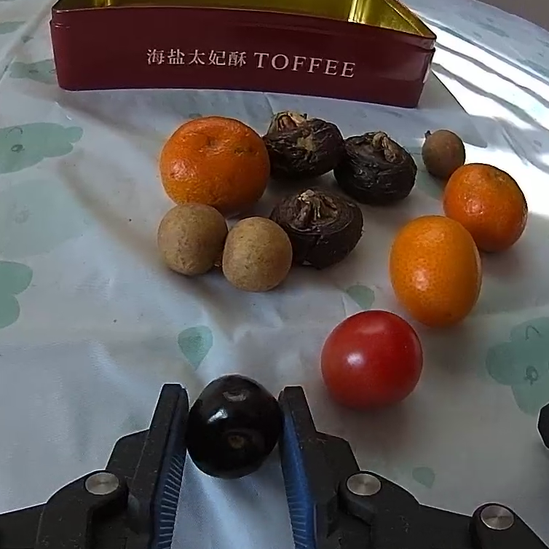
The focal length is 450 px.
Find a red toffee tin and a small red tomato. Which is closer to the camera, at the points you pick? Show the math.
Red toffee tin: at (242, 23), depth ≈ 21.6 cm
Small red tomato: at (371, 359), depth ≈ 11.7 cm
Compare the depths: 11.7 < 21.6
Closer: small red tomato
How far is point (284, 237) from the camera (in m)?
0.149
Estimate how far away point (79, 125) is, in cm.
21.4
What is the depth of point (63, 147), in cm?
20.3
